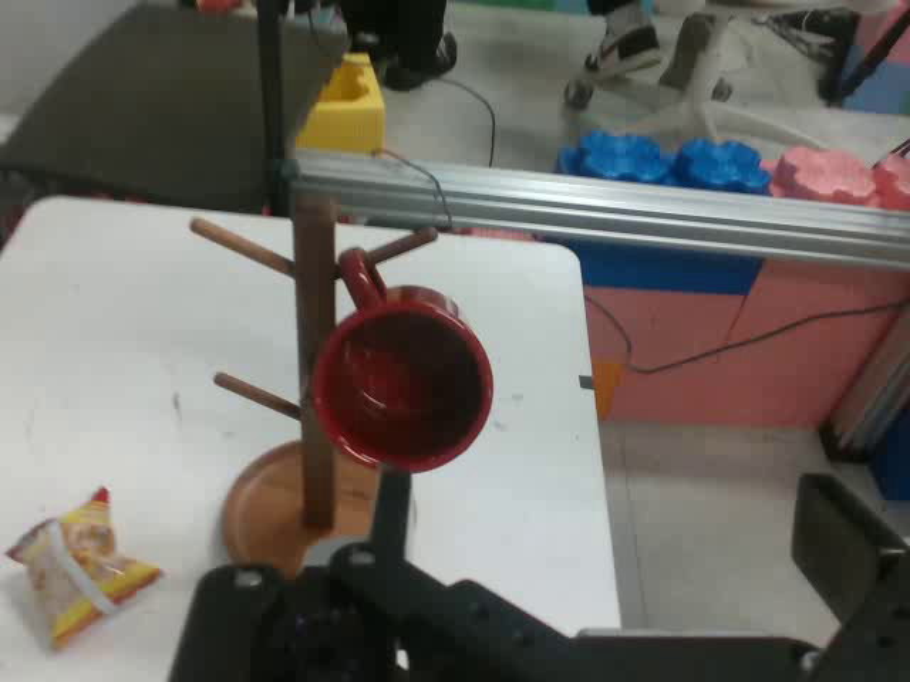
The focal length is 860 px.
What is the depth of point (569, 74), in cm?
243.1
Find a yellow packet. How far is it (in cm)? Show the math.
Position in the image: (80, 576)
Endpoints: (48, 520), (109, 613)
Apparent size = √((109 - 48)² + (613 - 520)²) = 111 px
Real size ≈ 8.1 cm
Depth = focal length · real size / apparent size = 860 · 8.1 / 111 = 62.8 cm
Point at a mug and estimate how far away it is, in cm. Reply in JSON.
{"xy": [403, 375], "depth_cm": 55.2}
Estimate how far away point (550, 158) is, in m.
2.117
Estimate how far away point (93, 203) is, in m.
0.932
